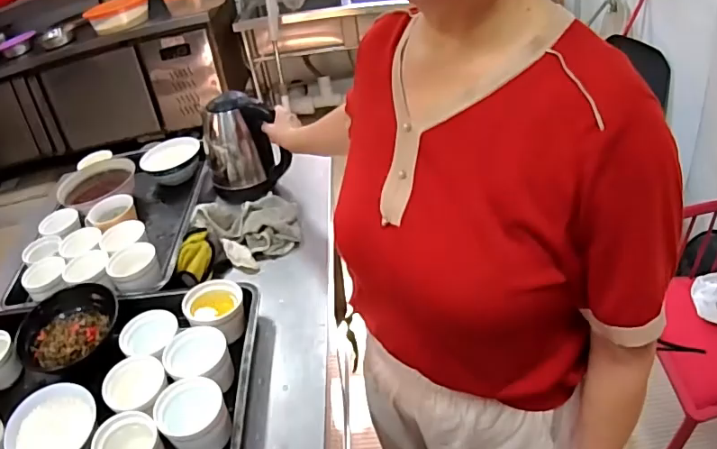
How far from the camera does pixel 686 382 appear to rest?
3.646ft

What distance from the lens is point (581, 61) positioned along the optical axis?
0.439m

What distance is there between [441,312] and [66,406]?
569mm

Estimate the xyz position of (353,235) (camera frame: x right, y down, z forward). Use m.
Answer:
(-0.005, 0.012, 0.622)

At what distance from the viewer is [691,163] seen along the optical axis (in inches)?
76.85

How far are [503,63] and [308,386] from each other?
531 millimetres

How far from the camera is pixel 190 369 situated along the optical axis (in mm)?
724

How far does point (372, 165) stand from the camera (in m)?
0.612

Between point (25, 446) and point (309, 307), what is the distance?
0.513 metres

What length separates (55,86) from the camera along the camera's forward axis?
2588 millimetres

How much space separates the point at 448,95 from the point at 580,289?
0.221m

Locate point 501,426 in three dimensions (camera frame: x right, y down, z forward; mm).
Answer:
(178, 237, 628)

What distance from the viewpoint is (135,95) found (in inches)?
102.16

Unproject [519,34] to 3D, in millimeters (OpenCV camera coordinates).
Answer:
(147, -177, 475)

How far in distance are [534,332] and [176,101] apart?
2.458 m

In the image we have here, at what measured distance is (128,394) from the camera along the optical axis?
703mm

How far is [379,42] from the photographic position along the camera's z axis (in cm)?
63.1
